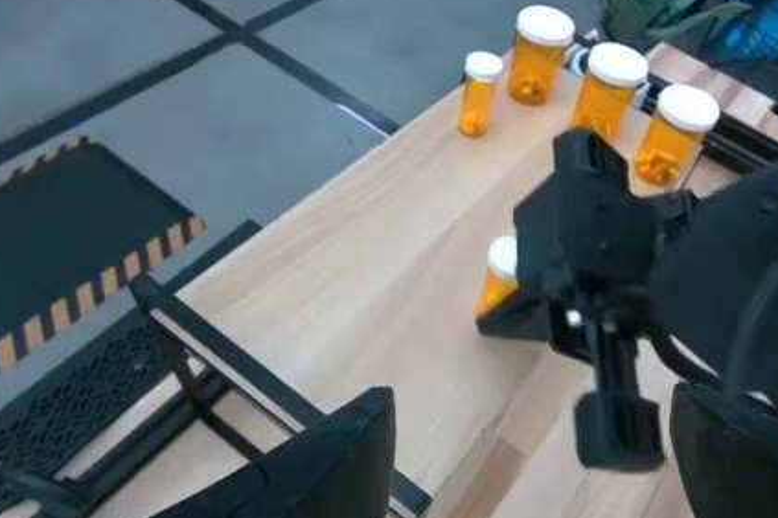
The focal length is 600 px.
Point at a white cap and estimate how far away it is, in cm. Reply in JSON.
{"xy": [686, 107], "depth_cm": 43.3}
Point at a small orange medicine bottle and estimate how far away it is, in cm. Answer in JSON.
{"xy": [499, 285], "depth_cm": 36.1}
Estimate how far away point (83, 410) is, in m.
0.725
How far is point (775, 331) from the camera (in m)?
0.182
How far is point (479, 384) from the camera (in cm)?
35.2
